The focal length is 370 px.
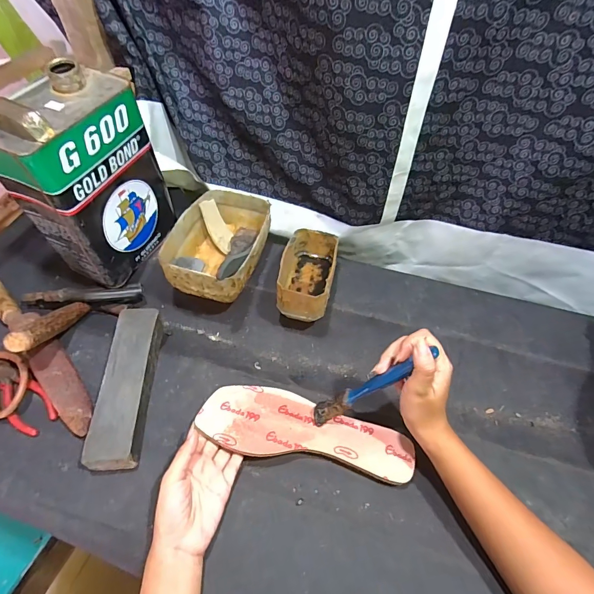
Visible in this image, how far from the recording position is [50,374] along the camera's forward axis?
45.0cm

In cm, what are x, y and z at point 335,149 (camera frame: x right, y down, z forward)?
(6.5, -24.8, 61.7)

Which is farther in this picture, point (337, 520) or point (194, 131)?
point (194, 131)

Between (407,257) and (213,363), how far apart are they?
1.650 ft

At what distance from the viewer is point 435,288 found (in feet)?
1.839

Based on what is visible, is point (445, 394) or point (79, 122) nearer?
point (445, 394)

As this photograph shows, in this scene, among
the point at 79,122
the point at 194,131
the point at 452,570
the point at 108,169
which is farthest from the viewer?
the point at 194,131

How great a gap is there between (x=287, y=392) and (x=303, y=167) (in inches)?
16.78

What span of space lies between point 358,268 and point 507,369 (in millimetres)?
254

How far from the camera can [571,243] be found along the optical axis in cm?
67.8

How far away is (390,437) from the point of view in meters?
0.425

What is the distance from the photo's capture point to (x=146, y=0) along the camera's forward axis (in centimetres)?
60.6

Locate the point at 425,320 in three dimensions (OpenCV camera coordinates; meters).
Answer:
(0.187, 0.035, 0.533)

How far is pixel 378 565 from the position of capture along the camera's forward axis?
0.362 metres

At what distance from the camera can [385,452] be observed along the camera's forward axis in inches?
16.20

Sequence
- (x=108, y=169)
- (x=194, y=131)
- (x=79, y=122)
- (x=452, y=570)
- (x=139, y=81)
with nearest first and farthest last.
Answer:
(x=452, y=570) < (x=79, y=122) < (x=108, y=169) < (x=139, y=81) < (x=194, y=131)

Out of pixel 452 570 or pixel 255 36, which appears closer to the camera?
pixel 452 570

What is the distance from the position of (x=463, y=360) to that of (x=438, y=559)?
0.801ft

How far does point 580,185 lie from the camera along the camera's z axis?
59.9cm

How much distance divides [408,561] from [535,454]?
0.202 m

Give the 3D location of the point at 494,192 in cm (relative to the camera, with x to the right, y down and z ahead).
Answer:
(35.3, -18.6, 65.4)

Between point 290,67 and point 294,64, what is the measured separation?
1.3cm

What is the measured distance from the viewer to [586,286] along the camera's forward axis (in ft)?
2.393
